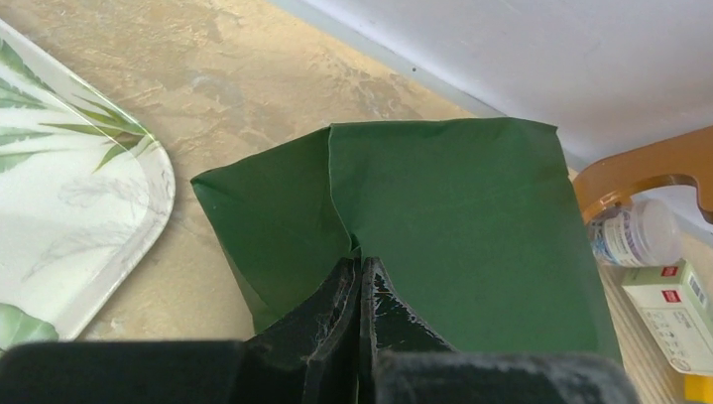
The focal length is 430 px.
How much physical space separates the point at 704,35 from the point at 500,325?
0.255 m

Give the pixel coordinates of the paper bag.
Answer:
(452, 220)

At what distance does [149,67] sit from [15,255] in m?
0.119

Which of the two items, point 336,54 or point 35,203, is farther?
point 336,54

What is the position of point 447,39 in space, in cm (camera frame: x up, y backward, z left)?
(13.3, -34.1, -7.5)

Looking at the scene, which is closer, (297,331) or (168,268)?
(297,331)

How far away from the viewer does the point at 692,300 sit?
0.357 meters

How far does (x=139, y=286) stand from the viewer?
0.747 ft

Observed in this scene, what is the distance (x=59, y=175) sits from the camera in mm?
217

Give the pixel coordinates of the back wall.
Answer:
[553,31]

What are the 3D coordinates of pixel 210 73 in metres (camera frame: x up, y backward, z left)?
(0.079, -0.269, 0.090)

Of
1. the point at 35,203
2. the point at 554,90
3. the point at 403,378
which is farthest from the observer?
the point at 554,90

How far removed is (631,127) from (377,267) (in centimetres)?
38.2

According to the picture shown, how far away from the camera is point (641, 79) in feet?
1.084

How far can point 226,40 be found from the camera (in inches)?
10.99

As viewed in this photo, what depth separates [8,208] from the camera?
0.673ft

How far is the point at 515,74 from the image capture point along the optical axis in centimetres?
36.3

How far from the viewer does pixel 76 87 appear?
0.217 meters

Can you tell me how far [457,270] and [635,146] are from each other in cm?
34.2
